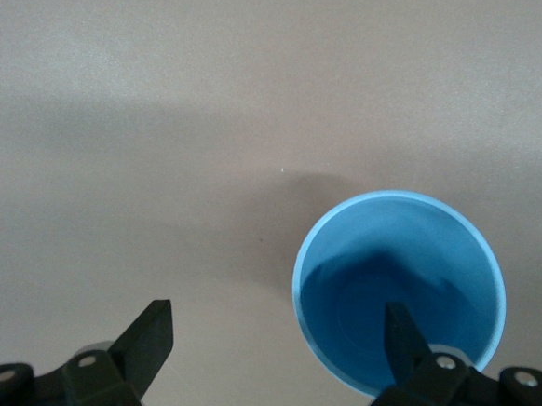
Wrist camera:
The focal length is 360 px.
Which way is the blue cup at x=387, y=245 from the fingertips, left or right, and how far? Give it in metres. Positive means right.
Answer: 0.05
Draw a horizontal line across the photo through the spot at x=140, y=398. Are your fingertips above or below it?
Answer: Above.
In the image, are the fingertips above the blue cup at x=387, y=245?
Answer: No.
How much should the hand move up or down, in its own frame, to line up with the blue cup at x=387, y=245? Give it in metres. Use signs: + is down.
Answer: -0.03
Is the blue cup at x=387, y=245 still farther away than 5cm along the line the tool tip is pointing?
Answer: No.
